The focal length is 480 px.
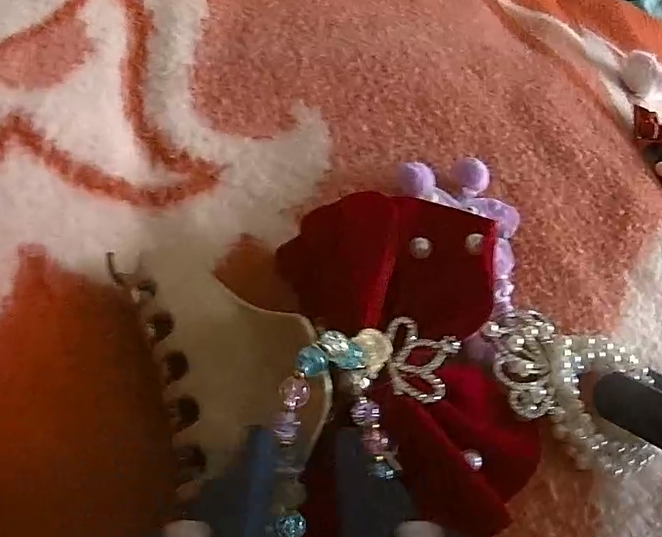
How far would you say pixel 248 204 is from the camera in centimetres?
20.3

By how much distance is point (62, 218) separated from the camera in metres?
0.168

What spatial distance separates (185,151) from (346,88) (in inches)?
3.63

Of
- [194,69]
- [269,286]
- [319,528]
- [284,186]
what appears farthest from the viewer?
[194,69]

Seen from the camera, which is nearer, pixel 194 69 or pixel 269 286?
pixel 269 286

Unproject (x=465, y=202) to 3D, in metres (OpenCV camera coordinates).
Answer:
(0.056, -0.028, 0.193)

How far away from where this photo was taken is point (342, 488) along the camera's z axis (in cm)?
9.1

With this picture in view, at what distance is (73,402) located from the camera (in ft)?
0.431

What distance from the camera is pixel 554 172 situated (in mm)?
238

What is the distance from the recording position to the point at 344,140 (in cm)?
22.8

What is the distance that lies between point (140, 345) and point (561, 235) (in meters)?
0.192

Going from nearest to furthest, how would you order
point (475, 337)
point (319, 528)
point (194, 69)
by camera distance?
point (319, 528) → point (475, 337) → point (194, 69)

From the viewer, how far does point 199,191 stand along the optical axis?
20.1 cm

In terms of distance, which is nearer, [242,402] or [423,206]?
[242,402]

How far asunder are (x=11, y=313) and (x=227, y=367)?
0.083 metres

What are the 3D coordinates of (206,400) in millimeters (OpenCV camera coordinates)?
(-35, 37, 128)

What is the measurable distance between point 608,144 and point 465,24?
13.3 centimetres

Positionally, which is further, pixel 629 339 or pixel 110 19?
pixel 110 19

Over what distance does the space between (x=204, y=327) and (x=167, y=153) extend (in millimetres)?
103

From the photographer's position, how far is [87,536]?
0.109 m

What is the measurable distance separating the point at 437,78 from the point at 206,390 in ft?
0.721

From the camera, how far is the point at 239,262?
187 millimetres

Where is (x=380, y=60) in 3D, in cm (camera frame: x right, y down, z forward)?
(3.0, -12.1, 25.8)
